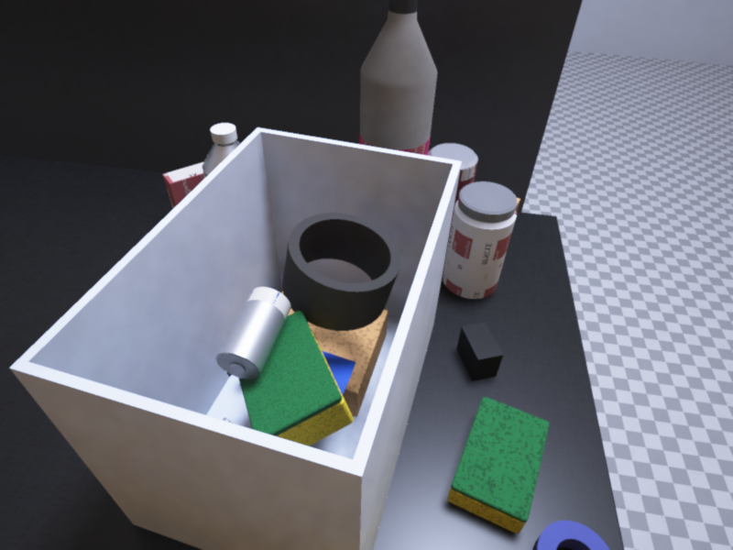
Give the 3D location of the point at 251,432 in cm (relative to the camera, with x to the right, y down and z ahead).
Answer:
(-5.6, 7.7, 23.9)

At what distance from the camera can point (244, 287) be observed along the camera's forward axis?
50.8 centimetres

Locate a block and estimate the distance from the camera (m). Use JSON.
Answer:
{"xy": [479, 351], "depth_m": 0.509}

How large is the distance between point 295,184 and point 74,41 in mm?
826

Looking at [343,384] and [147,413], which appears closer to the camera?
[147,413]

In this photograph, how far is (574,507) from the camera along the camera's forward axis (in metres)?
0.431

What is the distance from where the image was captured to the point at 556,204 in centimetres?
195.6

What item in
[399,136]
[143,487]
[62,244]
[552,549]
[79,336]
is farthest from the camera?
[62,244]

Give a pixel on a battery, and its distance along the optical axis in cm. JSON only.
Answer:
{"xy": [254, 334], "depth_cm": 34.0}

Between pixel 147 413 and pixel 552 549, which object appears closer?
pixel 147 413

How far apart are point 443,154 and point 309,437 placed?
0.434m

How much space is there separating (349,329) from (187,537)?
21.0 centimetres

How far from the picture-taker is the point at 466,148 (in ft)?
2.146

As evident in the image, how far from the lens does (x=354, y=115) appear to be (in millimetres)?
1010

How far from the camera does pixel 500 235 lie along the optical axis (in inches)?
21.46

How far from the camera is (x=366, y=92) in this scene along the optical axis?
0.554m

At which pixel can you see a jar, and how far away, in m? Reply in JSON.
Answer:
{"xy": [479, 238], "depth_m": 0.547}

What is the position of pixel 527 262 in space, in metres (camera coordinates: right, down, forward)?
(0.222, -0.017, 0.672)

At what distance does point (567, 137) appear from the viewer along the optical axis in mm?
2379

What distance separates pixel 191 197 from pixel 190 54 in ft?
2.426

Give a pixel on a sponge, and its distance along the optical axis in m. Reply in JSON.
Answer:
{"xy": [500, 465], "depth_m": 0.426}
